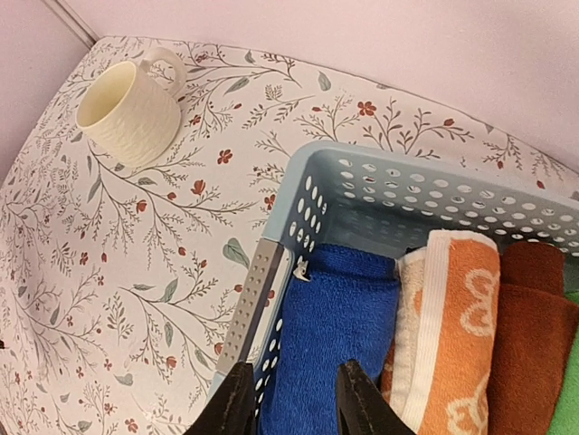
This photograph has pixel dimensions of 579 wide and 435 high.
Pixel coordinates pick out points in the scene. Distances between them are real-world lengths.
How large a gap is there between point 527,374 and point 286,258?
0.17m

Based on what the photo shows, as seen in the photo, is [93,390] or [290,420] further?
[93,390]

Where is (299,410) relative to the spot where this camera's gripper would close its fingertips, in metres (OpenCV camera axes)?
(0.004, 0.054, 0.053)

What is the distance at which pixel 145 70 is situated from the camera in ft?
0.93

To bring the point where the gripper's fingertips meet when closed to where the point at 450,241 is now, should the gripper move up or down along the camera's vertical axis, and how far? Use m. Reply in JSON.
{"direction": "up", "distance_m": 0.038}

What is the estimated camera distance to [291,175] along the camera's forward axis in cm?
17.4

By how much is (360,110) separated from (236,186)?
13.8 cm

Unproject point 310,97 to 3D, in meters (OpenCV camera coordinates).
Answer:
(0.020, -0.119, 0.297)

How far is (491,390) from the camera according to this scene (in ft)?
0.45

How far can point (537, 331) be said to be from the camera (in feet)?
0.44

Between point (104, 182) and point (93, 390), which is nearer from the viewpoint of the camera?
point (93, 390)

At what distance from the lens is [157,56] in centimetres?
28.4

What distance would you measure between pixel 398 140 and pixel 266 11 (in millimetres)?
188

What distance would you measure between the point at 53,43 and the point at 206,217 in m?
0.60

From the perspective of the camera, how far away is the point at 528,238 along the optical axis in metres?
0.18

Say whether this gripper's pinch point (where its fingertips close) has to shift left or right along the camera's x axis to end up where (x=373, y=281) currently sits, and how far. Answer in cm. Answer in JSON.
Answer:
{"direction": "right", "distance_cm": 4.3}

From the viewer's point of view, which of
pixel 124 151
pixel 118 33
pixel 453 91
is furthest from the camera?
pixel 118 33

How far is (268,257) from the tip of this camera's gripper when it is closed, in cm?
7.7

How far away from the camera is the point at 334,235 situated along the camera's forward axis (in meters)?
0.24

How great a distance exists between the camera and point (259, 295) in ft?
0.52

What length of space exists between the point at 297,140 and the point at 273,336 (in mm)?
180

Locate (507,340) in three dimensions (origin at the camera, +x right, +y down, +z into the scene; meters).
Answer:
(0.130, 0.075, 0.143)

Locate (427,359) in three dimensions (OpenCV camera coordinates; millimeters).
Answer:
(72, 76, 141)

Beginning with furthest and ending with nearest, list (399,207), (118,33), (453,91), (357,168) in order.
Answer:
1. (118,33)
2. (453,91)
3. (399,207)
4. (357,168)

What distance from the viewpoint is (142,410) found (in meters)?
0.23

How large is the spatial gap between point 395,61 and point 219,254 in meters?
0.24

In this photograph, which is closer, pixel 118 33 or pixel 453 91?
pixel 453 91
